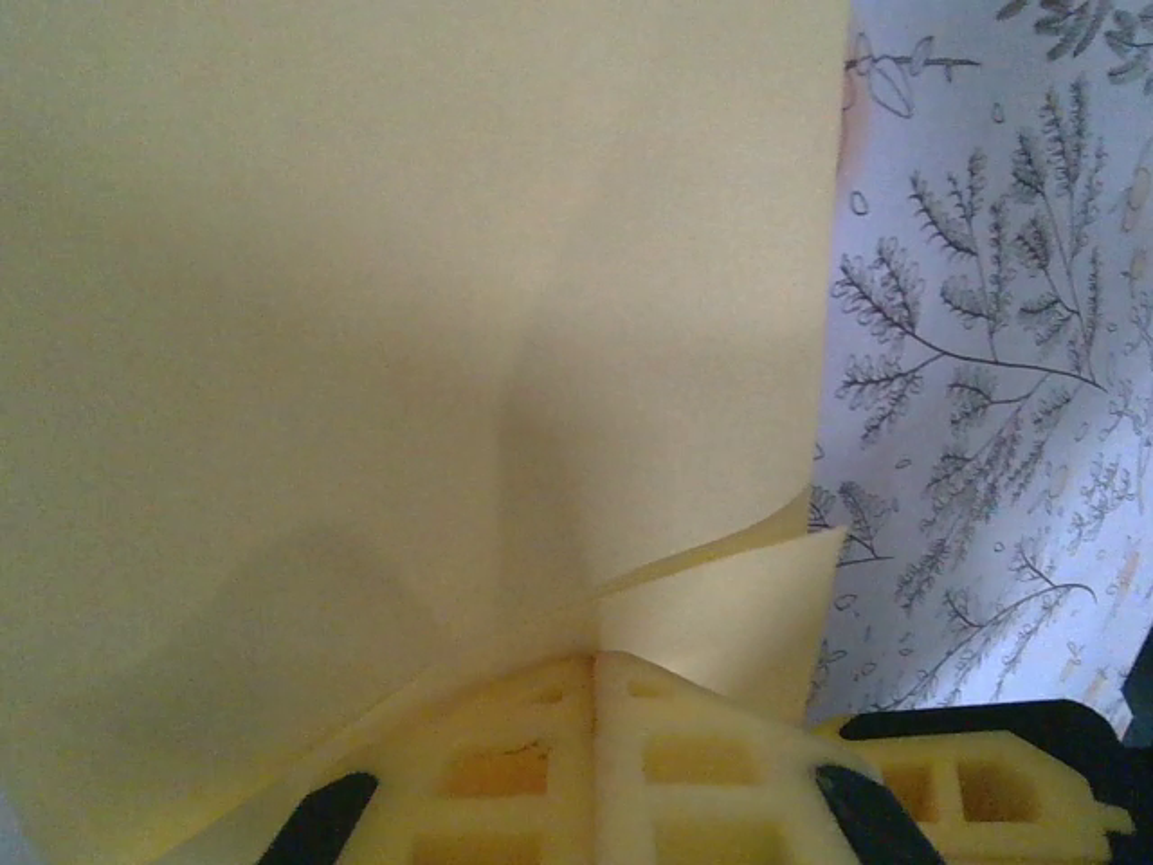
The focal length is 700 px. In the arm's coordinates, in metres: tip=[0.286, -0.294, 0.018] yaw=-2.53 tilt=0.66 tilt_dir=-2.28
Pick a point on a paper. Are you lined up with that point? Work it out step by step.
Paper: pixel (415, 314)
Spot straight below the gripper: (594, 689)
Error right in the picture ≈ -0.021 m
Error up in the picture ≈ 0.053 m
Picture right, in the arm's axes = (cos(yaw), sin(yaw)) = (cos(-2.53), sin(-2.53)) = (-0.819, -0.574)
Picture up, in the arm's axes = (-sin(yaw), cos(yaw)) = (0.574, -0.819)
Move = error right · picture right + error up · picture up = -0.021 · (-0.819, -0.574) + 0.053 · (0.574, -0.819) = (0.048, -0.031) m
Target = tip + move = (0.286, -0.294) + (0.048, -0.031) = (0.334, -0.325) m
Length of the move = √(0.048² + (-0.031)²) = 0.057 m
Lined up (within 0.02 m)? 0.057 ≥ 0.02, so no
